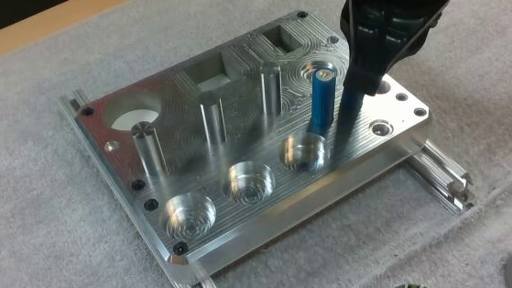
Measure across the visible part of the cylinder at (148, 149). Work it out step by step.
Real size ≈ 1.6 cm
Edges: (138, 153), (160, 146)
Apparent size = sqrt((160 - 138)^2 + (153 - 146)^2) = 23 px
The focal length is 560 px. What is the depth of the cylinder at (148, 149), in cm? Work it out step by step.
Distance from the camera = focal length * real size / apparent size = 560 * 1.6 / 23 = 39.0 cm
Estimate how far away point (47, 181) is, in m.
0.483
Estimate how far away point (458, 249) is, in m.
0.428
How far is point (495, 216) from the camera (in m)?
0.445
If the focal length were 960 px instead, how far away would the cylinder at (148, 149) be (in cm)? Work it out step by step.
Distance from the camera = focal length * real size / apparent size = 960 * 1.6 / 23 = 66.8 cm
